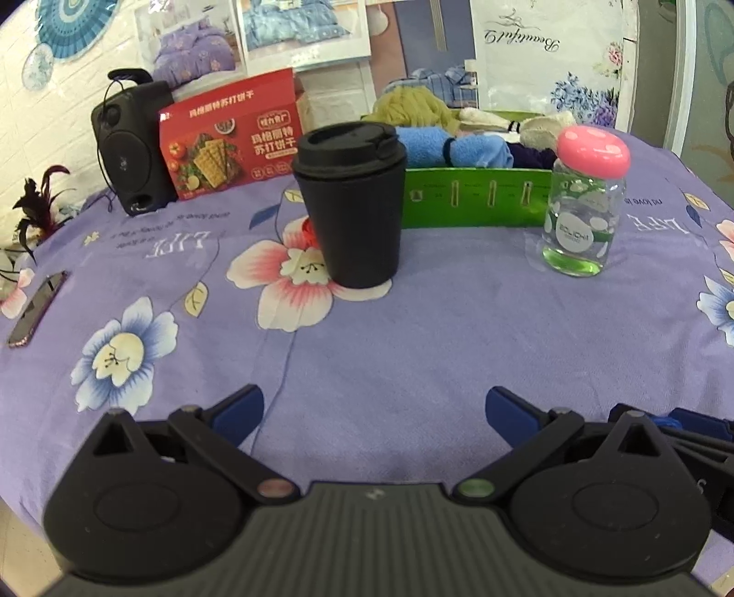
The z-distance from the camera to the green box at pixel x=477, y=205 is 31.5 cm.
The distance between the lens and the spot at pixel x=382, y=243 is 25.7 cm.
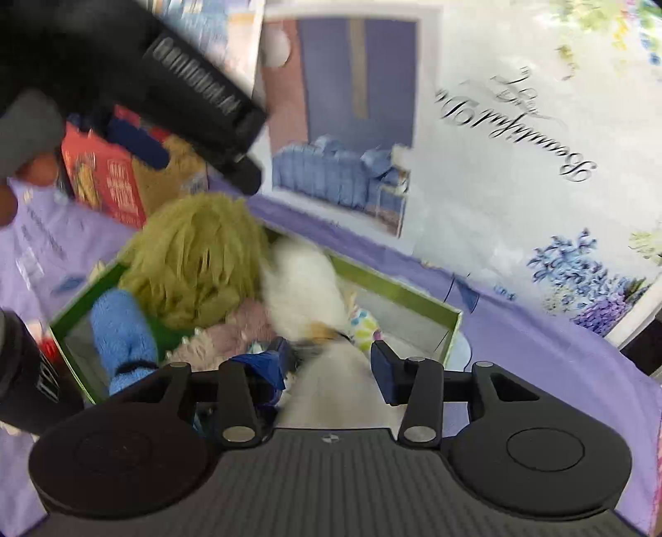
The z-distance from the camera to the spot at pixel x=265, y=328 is 21.0 cm.
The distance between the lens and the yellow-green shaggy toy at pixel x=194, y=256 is 19.5 cm.
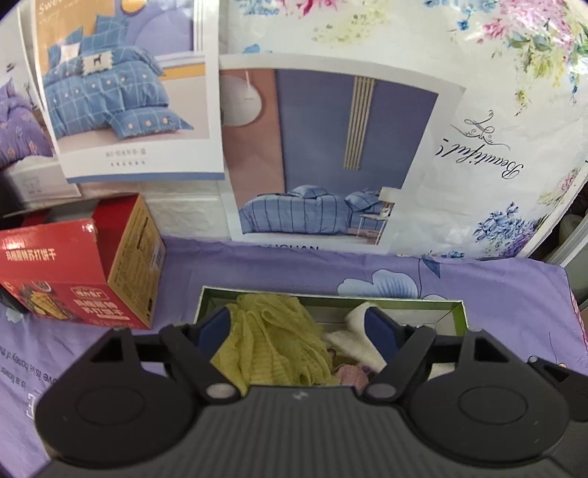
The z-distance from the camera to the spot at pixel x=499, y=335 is 29.8 cm.
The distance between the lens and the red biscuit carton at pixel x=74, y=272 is 18.8 cm.
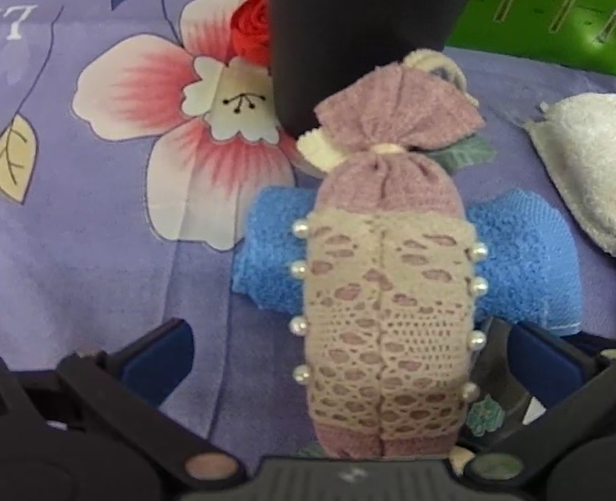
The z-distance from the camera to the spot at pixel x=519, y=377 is 12.7 cm.
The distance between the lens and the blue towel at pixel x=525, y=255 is 15.3 cm.
